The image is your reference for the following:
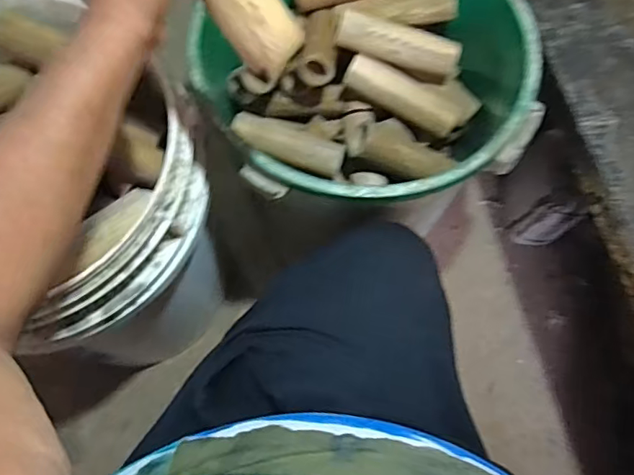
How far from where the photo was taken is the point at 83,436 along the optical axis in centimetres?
101.0

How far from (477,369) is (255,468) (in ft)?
2.67

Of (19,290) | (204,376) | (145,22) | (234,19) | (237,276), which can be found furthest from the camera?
(237,276)

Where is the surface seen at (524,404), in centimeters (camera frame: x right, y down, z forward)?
(40.6, 32.7, 102.9)

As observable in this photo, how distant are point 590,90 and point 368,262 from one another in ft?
1.21

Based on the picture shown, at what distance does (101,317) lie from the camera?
0.61 meters

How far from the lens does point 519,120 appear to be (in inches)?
25.52

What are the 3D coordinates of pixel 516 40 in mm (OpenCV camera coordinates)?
(270, -267, 715)

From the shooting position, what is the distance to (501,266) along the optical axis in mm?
1114

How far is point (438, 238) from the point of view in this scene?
3.786 ft

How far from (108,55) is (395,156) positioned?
1.579 ft

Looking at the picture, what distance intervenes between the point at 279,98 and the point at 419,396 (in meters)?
0.55

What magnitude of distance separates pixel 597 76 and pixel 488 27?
0.17m

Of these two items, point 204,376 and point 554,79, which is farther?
point 554,79

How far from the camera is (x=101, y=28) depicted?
1.188ft

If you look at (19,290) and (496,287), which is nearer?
(19,290)

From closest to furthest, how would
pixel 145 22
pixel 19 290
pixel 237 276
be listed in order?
pixel 19 290, pixel 145 22, pixel 237 276

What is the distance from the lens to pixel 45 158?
13.32 inches

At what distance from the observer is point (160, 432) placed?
0.49 metres

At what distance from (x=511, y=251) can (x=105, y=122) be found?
101.2 cm

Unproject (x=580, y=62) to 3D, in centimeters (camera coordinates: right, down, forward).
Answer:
(34.2, -22.8, 68.5)

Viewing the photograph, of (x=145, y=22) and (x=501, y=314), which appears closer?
(x=145, y=22)

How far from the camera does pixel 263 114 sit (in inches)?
35.52
